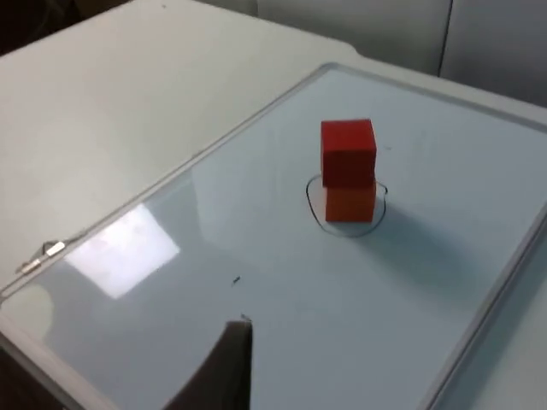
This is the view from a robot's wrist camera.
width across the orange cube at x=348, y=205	0.049 m
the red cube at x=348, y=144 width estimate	0.049 m
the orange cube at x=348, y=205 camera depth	0.527 m
